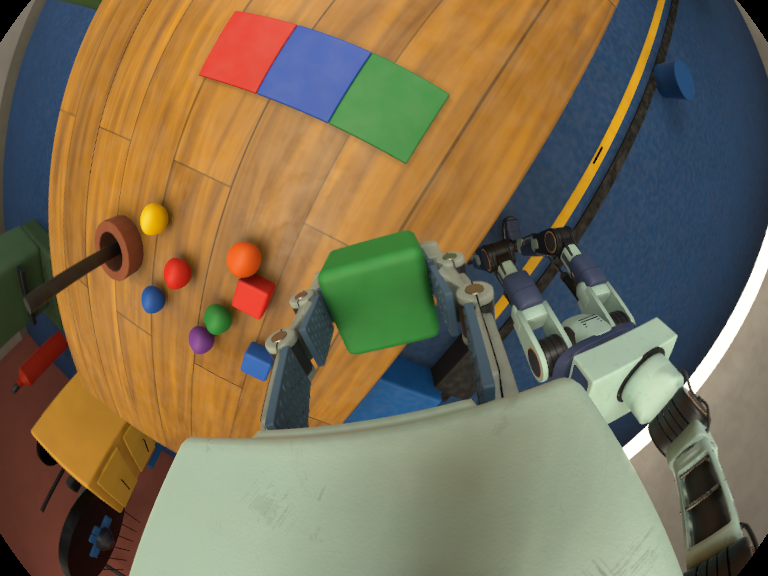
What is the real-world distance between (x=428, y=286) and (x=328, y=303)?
0.184 feet

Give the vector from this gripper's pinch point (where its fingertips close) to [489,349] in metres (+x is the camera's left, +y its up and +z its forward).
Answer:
(-0.035, -0.021, -0.092)

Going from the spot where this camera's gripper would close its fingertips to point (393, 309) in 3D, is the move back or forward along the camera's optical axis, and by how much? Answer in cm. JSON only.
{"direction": "back", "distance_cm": 1.8}

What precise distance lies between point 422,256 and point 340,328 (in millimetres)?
63

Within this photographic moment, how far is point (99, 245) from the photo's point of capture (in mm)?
354

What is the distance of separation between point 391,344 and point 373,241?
64mm

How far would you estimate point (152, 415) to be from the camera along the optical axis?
2.242 feet

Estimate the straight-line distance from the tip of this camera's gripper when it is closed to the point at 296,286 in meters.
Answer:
0.33

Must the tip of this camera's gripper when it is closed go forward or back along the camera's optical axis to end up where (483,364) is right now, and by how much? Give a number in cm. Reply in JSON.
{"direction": "back", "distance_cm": 9.6}

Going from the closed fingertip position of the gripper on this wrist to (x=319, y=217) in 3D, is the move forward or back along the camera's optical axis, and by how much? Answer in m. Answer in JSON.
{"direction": "forward", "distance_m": 0.239}

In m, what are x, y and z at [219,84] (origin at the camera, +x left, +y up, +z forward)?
(0.264, 0.326, 0.298)

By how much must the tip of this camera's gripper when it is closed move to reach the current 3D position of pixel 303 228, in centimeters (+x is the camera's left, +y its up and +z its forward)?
(12.5, 9.2, 24.6)

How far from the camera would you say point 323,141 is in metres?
0.36

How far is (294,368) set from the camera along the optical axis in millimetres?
108

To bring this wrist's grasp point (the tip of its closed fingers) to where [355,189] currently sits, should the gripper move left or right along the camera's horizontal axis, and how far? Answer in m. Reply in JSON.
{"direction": "left", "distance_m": 0.040}

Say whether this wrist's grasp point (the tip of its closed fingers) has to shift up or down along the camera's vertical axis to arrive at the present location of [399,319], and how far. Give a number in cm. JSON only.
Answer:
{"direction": "down", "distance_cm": 2.0}

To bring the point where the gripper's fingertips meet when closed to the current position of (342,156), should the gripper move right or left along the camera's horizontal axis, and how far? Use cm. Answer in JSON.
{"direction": "left", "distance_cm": 5.8}

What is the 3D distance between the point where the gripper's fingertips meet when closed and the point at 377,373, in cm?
42.4

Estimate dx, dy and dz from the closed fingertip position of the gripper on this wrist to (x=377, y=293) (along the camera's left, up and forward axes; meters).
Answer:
(0.000, -0.005, -0.023)

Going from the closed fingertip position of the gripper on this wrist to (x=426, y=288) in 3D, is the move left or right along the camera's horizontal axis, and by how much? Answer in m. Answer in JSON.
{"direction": "right", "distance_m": 0.026}
